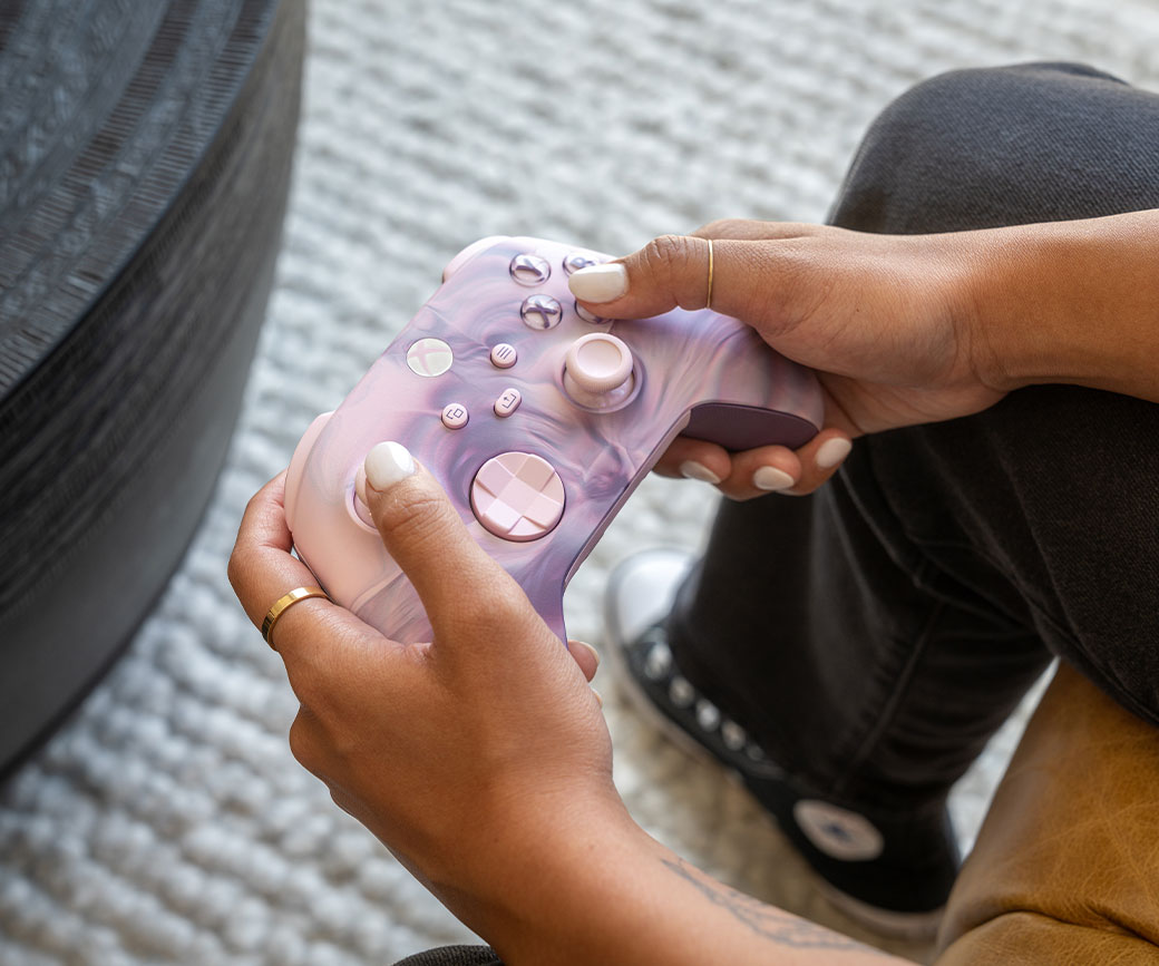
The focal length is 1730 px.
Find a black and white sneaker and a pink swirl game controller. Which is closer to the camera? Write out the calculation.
Black and white sneaker: pixel (817, 827), depth: about 70.6 cm
Pink swirl game controller: pixel (526, 422), depth: about 48.6 cm
Depths: 48.6 < 70.6
Closer to the camera: pink swirl game controller
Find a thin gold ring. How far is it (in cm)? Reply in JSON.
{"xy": [709, 275], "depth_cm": 49.5}
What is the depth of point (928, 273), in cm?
50.0
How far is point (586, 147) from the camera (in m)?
0.91
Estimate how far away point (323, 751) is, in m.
0.45
